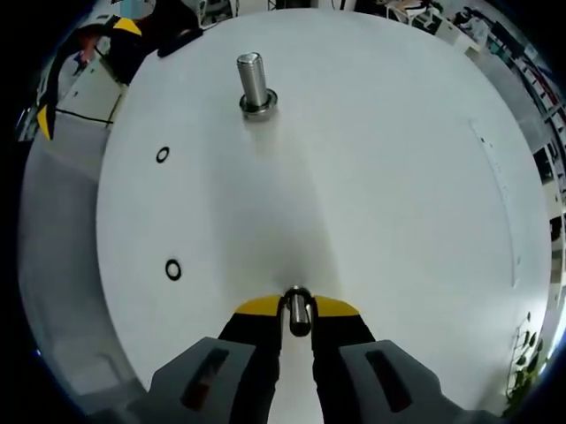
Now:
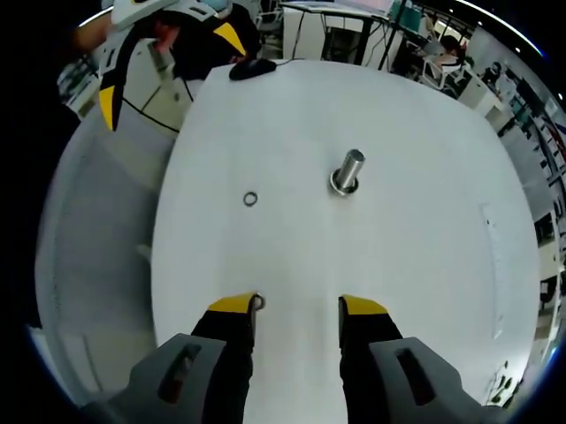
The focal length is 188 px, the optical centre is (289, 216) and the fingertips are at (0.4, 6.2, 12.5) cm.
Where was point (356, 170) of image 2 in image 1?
[261, 77]
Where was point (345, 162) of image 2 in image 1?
[240, 71]
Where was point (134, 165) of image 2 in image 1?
[87, 165]
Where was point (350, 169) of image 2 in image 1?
[251, 78]
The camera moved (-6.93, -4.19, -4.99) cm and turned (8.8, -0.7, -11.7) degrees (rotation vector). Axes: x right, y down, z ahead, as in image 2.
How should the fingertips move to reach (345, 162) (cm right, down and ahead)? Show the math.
In image 1: (240, 71)
Lens distortion: too large to triangulate
Depth by eye ≈ 17.6 cm
Right of the camera ≈ 5.6 cm
Down from the camera ≈ -5.5 cm
Offset = (right, down, depth) - fingertips = (5.6, -5.5, 17.6) - (0.4, 6.2, 12.5) = (5.2, -11.7, 5.1) cm
Is that point where the fingertips would close? no
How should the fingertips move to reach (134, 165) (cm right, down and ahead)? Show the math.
In image 1: (87, 165)
Lens distortion: too large to triangulate
Depth by eye ≈ 19.3 cm
Right of the camera ≈ -22.0 cm
Down from the camera ≈ -7.3 cm
Offset = (right, down, depth) - fingertips = (-22.0, -7.3, 19.3) - (0.4, 6.2, 12.5) = (-22.4, -13.5, 6.8) cm
Is that point where the fingertips would close? no
